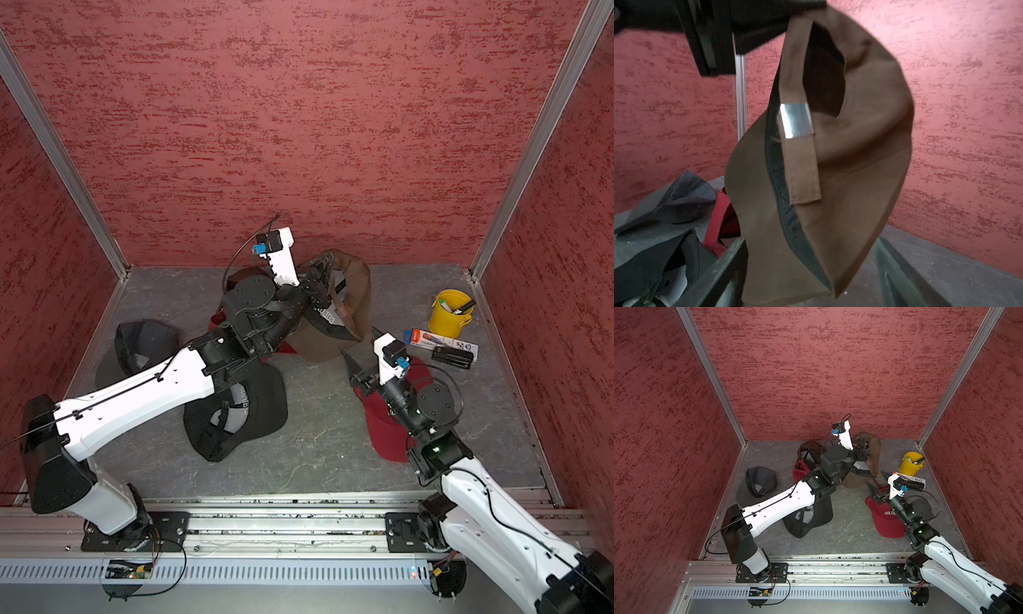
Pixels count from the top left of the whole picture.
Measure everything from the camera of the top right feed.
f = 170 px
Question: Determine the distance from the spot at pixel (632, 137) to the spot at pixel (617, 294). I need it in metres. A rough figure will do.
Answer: approximately 0.47 m

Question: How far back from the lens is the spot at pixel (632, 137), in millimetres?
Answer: approximately 537 mm

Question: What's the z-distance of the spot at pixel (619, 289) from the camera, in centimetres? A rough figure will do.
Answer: approximately 28 cm

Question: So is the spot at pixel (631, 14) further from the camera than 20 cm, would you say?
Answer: no

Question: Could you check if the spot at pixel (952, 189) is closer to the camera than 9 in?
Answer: no

